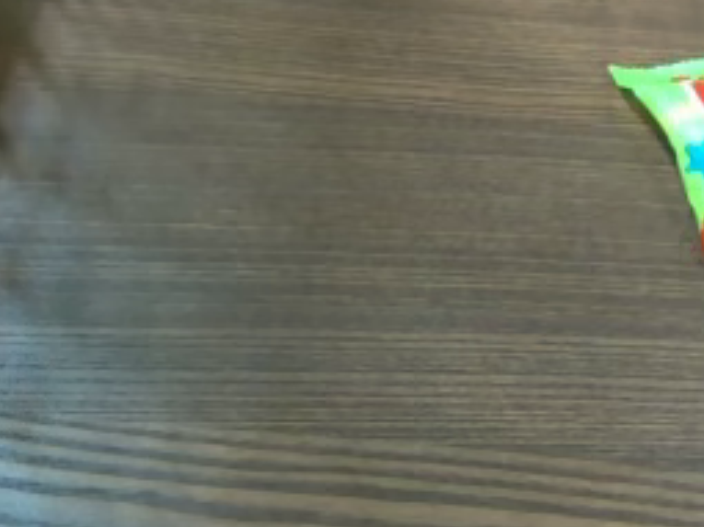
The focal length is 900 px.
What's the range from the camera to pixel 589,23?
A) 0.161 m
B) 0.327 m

B

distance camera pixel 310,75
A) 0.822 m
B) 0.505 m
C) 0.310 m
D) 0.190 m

C

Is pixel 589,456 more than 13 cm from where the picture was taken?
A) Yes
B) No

A

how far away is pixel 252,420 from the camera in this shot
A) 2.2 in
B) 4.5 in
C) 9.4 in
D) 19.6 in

C

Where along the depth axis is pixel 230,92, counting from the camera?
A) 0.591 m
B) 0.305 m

B

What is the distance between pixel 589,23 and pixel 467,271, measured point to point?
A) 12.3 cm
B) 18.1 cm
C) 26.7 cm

A

